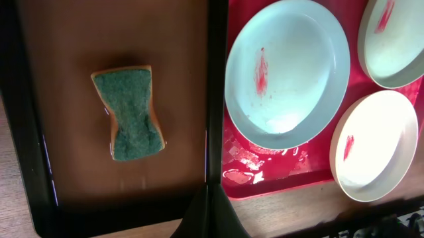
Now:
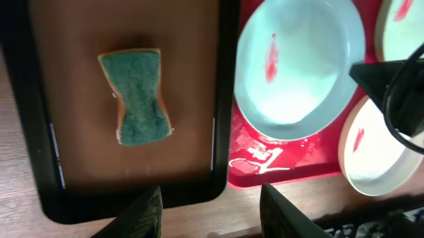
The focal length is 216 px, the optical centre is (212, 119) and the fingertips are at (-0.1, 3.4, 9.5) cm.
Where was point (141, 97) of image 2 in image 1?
[133, 113]
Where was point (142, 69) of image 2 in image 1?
[134, 87]
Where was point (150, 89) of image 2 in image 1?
[142, 105]
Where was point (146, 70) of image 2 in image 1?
[137, 87]
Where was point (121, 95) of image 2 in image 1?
[114, 112]
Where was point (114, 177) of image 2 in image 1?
[109, 192]
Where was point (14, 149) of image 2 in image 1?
[6, 168]
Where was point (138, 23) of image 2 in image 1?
[130, 42]
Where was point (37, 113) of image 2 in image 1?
[30, 129]
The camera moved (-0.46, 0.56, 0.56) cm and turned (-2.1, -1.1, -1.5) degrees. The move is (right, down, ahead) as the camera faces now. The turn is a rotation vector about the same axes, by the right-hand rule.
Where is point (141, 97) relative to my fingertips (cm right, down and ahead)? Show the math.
Same point in image 1: (133, 113)
Lens distortion: small
Corrected for the turn = (133, 113) rotated by (2.1, 1.1, 1.5) degrees = (138, 103)
Parallax in y = 103 − 97 = 6 px, too small to triangulate
Depth by eye ≈ 20.7 cm
Right of the camera = (x − centre x) × depth / focal length = (141 − 212) × 20.7 / 216 = -6.8 cm
Down from the camera = (y − centre y) × depth / focal length = (97 − 119) × 20.7 / 216 = -2.1 cm
Offset = (right, down, depth) − fingertips = (-6.8, -2.1, 20.7) − (-0.1, 3.4, 9.5) = (-6.7, -5.5, 11.2) cm
Would closing now pinch that exact spot? no
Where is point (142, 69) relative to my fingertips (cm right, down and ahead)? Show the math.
Same point in image 1: (134, 87)
Lens distortion: small
Corrected for the turn = (134, 87) rotated by (2.1, 1.1, 1.5) degrees = (139, 77)
Parallax in y = 77 − 69 = 8 px, too small to triangulate
Depth by eye ≈ 19.8 cm
Right of the camera = (x − centre x) × depth / focal length = (142 − 212) × 19.8 / 216 = -6.4 cm
Down from the camera = (y − centre y) × depth / focal length = (69 − 119) × 19.8 / 216 = -4.6 cm
Offset = (right, down, depth) − fingertips = (-6.4, -4.6, 19.8) − (-0.1, 3.4, 9.5) = (-6.3, -8.0, 10.3) cm
Would closing now pinch that exact spot? no
